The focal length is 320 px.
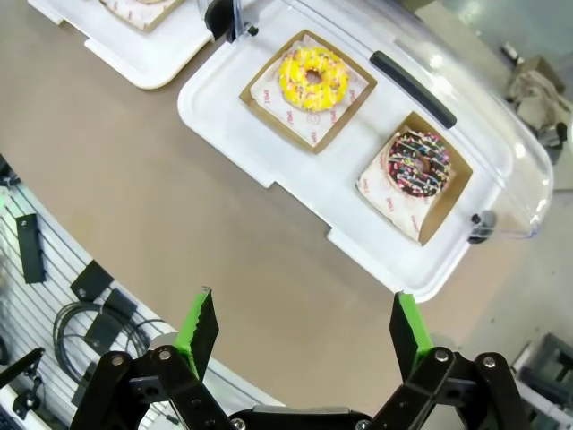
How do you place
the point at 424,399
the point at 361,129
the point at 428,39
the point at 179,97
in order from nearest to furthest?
the point at 424,399
the point at 428,39
the point at 179,97
the point at 361,129

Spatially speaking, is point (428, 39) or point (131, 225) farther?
point (131, 225)

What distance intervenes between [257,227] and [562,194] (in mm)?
1814

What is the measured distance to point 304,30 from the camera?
39.8 cm

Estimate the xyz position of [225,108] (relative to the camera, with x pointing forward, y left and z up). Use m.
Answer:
(0.421, 0.084, 0.155)

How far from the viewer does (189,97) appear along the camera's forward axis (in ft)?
1.319

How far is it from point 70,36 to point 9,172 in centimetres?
34.3

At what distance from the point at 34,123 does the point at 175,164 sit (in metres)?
0.287

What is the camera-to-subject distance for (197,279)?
0.435m

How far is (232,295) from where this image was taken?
43.9cm

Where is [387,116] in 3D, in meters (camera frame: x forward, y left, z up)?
(0.436, -0.145, 0.152)

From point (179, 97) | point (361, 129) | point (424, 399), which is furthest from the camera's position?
point (361, 129)

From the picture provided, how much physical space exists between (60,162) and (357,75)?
0.470 meters

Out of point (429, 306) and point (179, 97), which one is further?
point (429, 306)

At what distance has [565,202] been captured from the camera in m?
1.329

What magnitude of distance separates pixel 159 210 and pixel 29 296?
1.550 ft

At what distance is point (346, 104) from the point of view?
429mm

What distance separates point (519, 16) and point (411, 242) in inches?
82.07

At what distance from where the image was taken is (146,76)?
399 millimetres

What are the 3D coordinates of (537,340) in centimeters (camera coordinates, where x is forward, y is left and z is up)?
(134.1, -141.2, -66.7)

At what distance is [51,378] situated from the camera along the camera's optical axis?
0.562m

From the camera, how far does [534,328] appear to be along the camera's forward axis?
1336 mm

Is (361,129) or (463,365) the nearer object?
(463,365)
